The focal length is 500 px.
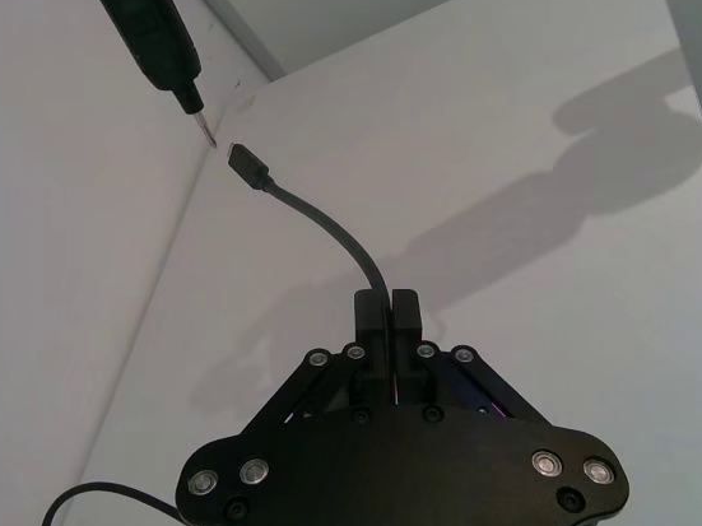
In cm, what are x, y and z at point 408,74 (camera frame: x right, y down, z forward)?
(6.2, -20.2, 53.1)

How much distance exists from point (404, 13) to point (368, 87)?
0.198 m

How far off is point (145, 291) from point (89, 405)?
0.478 ft

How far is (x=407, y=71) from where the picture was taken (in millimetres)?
536

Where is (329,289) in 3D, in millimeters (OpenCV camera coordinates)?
(-17, 22, 409)

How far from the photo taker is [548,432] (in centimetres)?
10.8

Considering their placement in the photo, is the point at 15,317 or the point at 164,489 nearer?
the point at 164,489

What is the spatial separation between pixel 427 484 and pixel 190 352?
1.341 ft

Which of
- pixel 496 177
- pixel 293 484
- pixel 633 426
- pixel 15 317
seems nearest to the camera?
pixel 293 484

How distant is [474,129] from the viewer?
1.386 ft

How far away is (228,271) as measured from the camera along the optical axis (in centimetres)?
51.4

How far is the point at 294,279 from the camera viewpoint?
443 mm

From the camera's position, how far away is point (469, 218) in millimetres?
368

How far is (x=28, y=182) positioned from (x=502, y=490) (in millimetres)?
556

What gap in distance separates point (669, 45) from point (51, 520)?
2.073 feet

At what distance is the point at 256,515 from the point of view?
9.5 cm

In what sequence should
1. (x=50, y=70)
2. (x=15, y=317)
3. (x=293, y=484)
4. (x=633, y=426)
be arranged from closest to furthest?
(x=293, y=484)
(x=633, y=426)
(x=15, y=317)
(x=50, y=70)

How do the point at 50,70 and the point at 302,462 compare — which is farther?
the point at 50,70

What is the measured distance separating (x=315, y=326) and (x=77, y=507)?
0.262 meters

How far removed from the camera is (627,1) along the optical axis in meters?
0.411

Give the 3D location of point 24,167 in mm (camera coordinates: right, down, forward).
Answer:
(-327, -96, 507)

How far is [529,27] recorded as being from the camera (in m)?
0.463

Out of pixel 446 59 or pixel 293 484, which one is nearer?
pixel 293 484
